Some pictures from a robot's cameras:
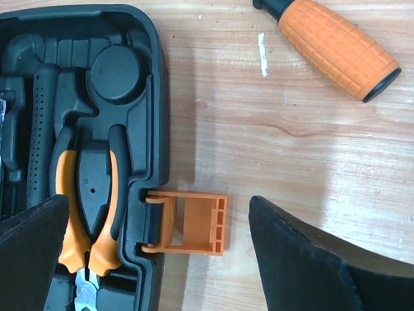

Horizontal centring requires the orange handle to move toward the right.
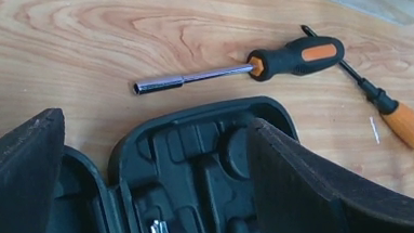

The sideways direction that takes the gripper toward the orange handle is right.
